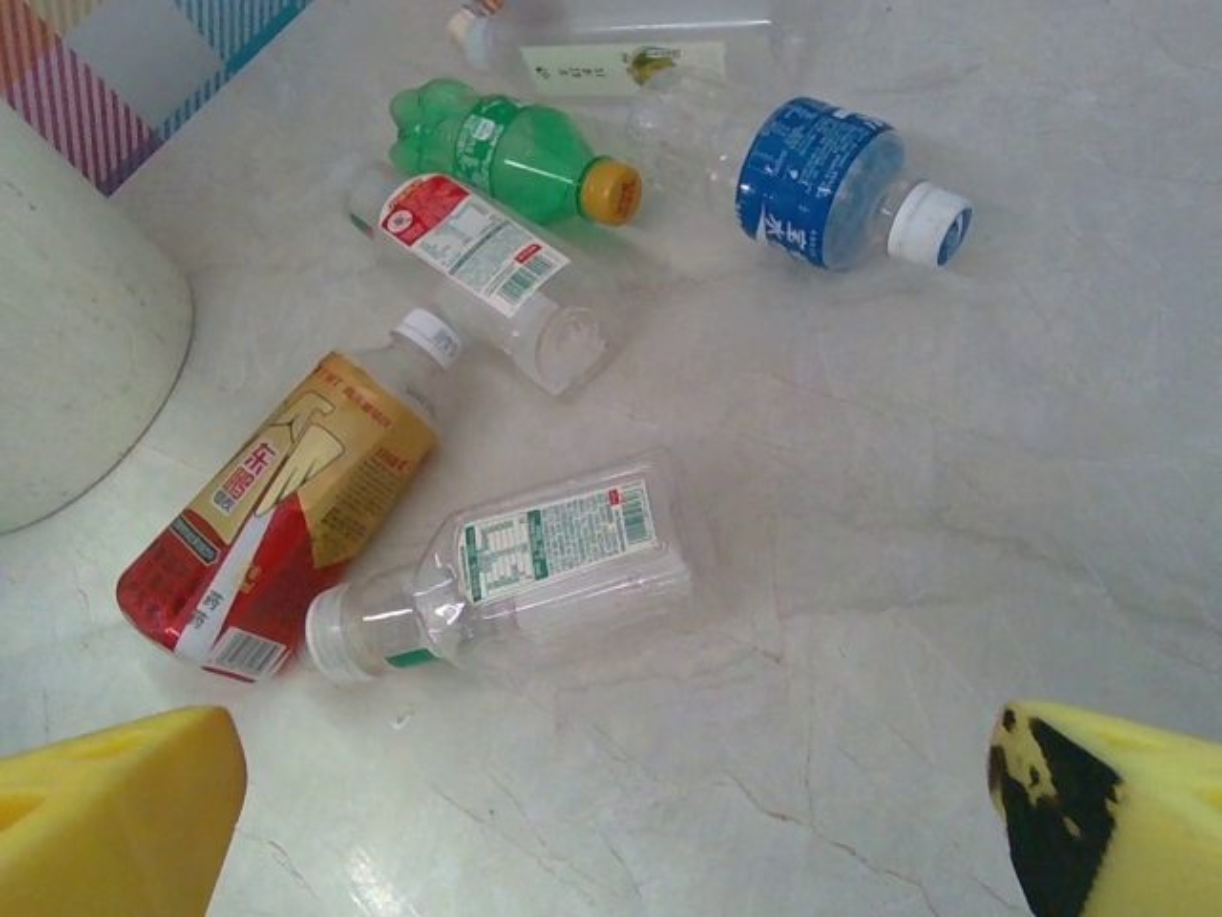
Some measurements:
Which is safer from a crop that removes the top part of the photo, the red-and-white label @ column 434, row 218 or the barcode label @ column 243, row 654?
the barcode label
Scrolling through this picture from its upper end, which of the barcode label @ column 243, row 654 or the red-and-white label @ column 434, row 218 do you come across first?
the red-and-white label
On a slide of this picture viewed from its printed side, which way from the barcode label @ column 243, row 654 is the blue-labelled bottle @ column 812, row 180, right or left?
right
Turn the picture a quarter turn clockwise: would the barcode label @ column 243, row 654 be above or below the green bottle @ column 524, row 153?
above
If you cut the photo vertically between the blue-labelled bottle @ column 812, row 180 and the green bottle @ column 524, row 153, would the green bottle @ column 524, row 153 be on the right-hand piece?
no
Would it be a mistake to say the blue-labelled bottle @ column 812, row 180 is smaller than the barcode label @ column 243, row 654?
yes
